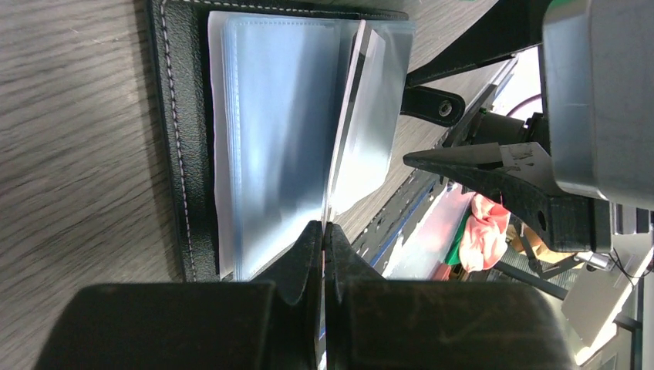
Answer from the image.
the surface at (x=233, y=223) camera depth - 12 cm.
lens-to-surface at (x=520, y=76) distance - 68 cm.
the surface at (x=396, y=270) distance to camera - 42 cm.
